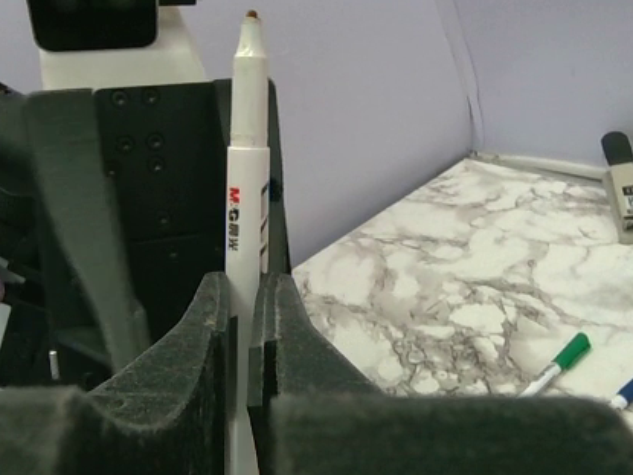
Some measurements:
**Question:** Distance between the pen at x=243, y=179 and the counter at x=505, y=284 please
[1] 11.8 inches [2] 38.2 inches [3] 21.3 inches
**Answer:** 3

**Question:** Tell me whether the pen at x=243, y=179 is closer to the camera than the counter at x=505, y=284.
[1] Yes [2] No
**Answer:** 1

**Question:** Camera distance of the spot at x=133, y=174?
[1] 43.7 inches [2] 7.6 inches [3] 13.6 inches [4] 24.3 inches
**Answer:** 2

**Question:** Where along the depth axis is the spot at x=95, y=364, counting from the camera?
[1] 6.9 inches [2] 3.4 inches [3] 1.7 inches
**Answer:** 1

